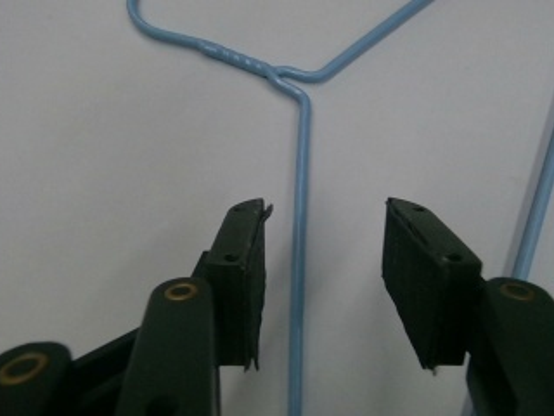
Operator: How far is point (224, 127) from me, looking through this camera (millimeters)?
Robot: 149 millimeters.
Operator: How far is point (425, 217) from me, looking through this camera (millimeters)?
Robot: 86 millimeters.
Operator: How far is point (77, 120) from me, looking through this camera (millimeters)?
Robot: 151 millimeters.
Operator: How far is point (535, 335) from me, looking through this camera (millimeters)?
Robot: 56 millimeters.
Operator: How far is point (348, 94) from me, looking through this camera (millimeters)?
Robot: 153 millimeters.
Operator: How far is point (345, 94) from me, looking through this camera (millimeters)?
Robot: 153 millimeters.
